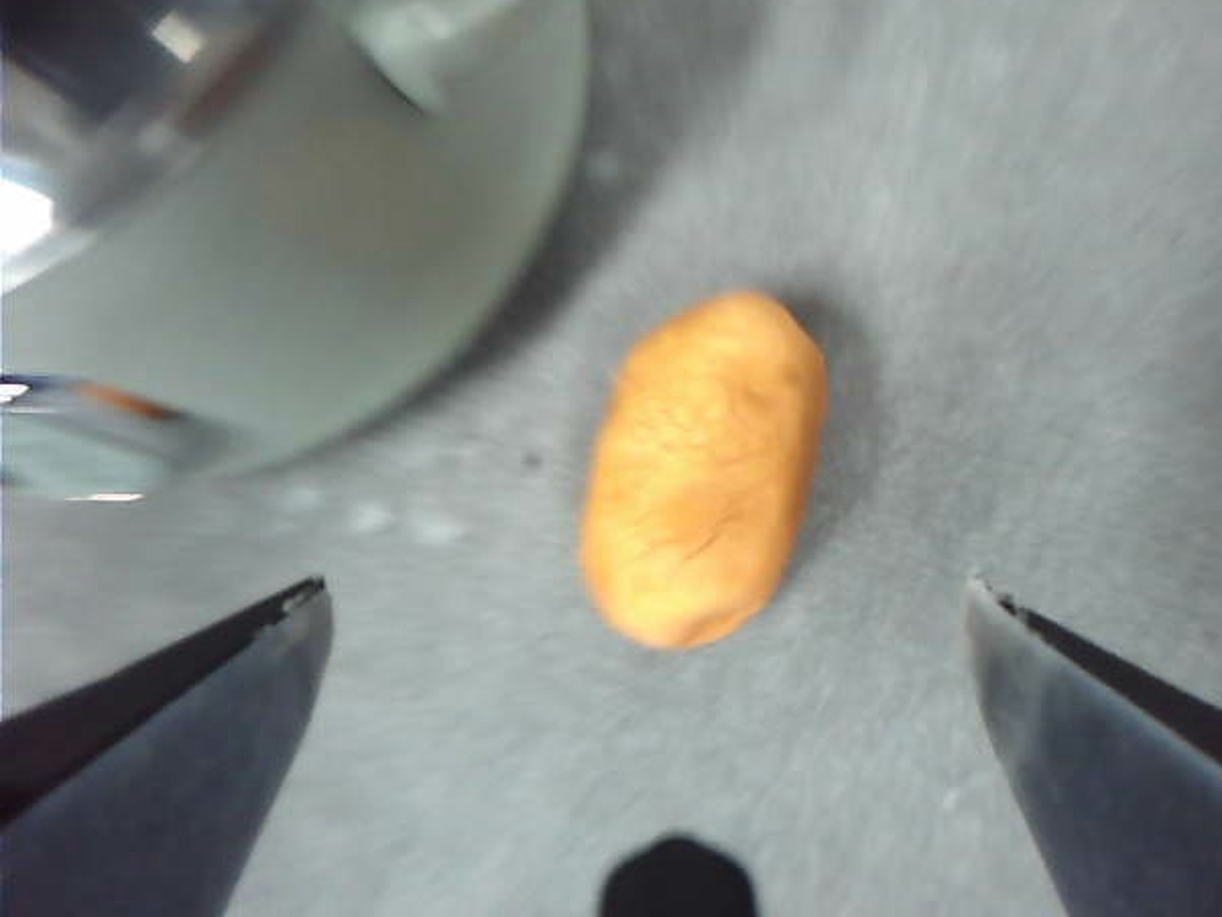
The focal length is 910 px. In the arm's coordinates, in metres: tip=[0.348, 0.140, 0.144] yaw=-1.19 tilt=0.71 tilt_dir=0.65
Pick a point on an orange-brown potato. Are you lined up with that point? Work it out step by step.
Orange-brown potato: at (706, 444)
Where the gripper would land, going straight down: (761, 658)
Offset right in the image ~ -0.006 m
Offset up in the image ~ 0.044 m
Image right, in the arm's axes = (cos(yaw), sin(yaw)) = (cos(-1.19), sin(-1.19)) = (0.372, -0.928)
Image up, in the arm's axes = (-sin(yaw), cos(yaw)) = (0.928, 0.372)
Move = offset right * image right + offset up * image up = -0.006 * (0.372, -0.928) + 0.044 * (0.928, 0.372) = (0.039, 0.022) m
New position = tip + move = (0.348, 0.140) + (0.039, 0.022) = (0.387, 0.162) m
Distance to move = sqrt(0.039**2 + 0.022**2) = 0.045 m
Lined up (within 0.02 m)? 0.045 >= 0.02, so no
